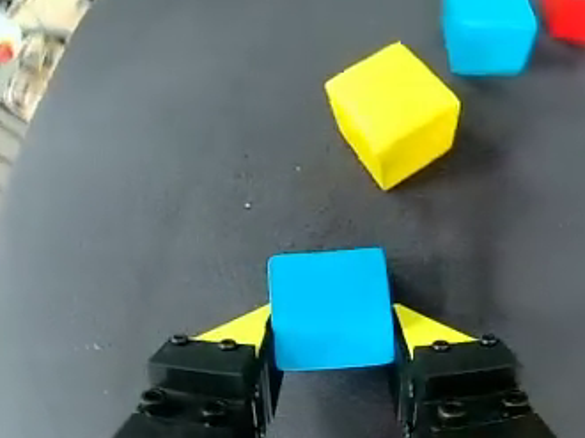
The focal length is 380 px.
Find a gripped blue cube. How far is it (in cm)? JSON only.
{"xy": [330, 300], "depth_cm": 8.9}
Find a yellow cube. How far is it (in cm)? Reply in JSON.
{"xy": [394, 110], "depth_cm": 10.6}
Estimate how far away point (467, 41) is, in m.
0.125
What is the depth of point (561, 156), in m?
0.123
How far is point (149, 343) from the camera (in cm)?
11.9
